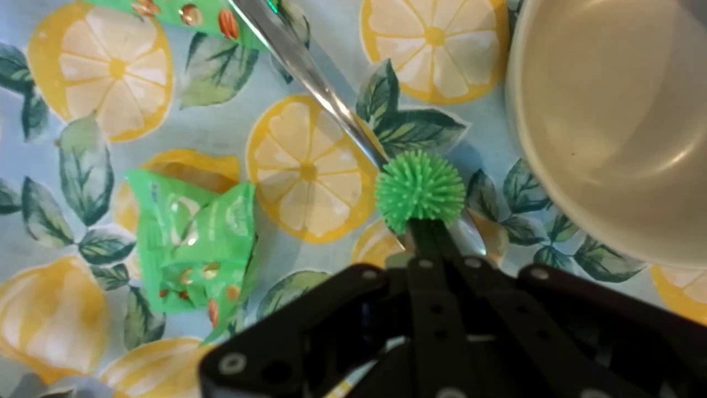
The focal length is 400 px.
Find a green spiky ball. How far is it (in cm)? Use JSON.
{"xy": [418, 190], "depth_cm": 17.0}
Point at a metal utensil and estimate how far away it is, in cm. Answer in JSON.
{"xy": [332, 103], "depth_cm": 21.1}
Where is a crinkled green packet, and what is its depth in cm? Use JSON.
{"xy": [190, 249], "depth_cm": 18.9}
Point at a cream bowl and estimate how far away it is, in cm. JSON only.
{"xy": [602, 111], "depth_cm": 20.4}
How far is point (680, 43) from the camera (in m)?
0.197
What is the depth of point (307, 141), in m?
0.220
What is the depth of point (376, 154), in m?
0.214
